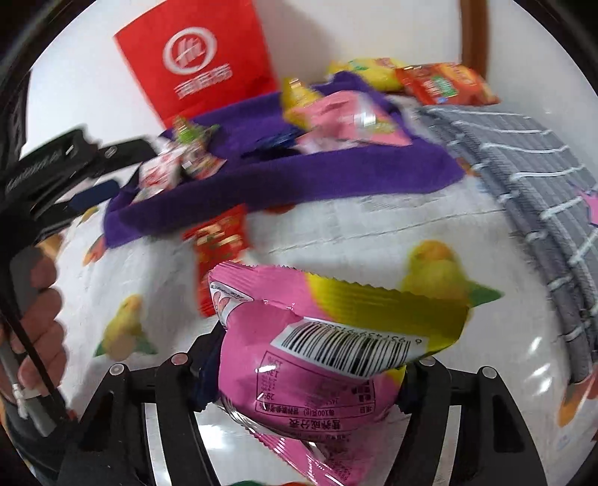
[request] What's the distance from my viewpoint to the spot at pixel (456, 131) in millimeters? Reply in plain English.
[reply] Close to 176 millimeters.
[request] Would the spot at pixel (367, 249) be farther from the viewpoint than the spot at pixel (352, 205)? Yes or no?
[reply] no
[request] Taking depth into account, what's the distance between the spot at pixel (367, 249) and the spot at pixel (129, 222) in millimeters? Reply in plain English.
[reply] It's about 237 millimeters.
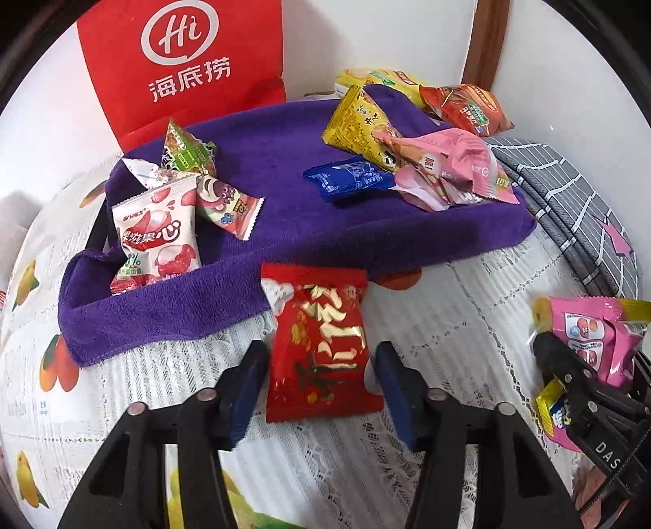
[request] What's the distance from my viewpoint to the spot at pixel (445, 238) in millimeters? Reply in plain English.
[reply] Close to 135 millimeters.
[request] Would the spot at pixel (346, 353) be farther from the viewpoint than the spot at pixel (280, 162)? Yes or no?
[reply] no
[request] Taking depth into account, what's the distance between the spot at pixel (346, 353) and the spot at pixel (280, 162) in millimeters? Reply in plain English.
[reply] It's about 177 millimeters.
